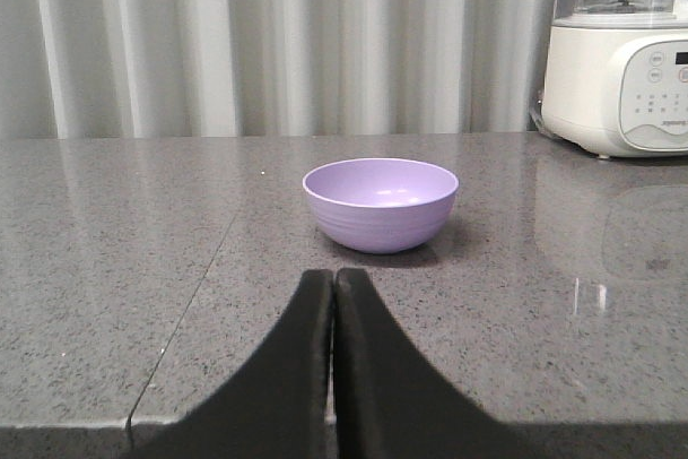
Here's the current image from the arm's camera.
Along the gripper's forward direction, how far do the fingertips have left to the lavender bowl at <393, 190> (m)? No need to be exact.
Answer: Still 0.39m.
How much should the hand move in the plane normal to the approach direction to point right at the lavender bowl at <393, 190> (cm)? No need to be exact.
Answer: You'd move 6cm right and 14cm down.
